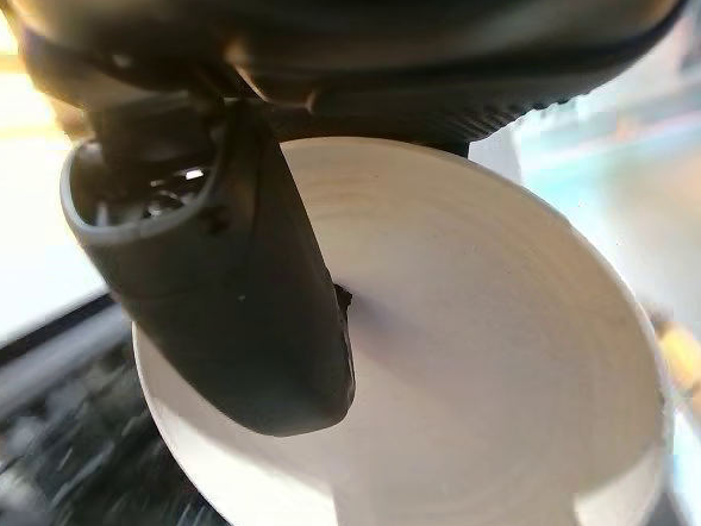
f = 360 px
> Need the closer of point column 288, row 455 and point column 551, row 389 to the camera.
point column 551, row 389
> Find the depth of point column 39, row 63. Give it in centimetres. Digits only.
4.4
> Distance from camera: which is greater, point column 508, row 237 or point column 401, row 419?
point column 401, row 419
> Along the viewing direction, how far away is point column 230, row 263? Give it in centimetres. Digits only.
5.3
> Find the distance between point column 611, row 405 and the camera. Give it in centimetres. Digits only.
9.6
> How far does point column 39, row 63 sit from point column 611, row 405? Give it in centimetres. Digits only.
13.4
